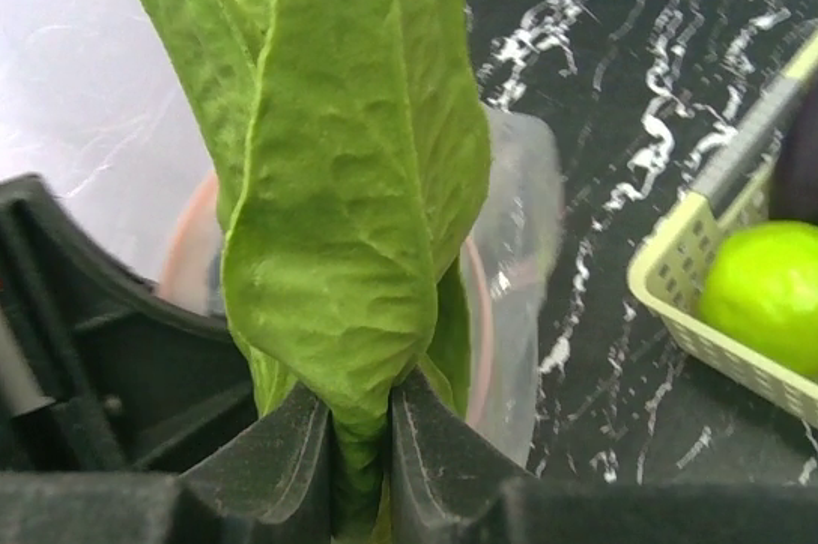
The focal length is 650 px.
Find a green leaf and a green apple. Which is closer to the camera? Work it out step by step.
Green leaf: pixel (328, 251), depth: about 9.4 cm
Green apple: pixel (788, 286), depth: about 29.6 cm
Depths: 9.4 < 29.6
Closer: green leaf
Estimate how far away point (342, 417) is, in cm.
10.8
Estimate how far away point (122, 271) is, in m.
0.167
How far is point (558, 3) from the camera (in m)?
0.574
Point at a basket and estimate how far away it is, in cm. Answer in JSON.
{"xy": [722, 206], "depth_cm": 35.7}
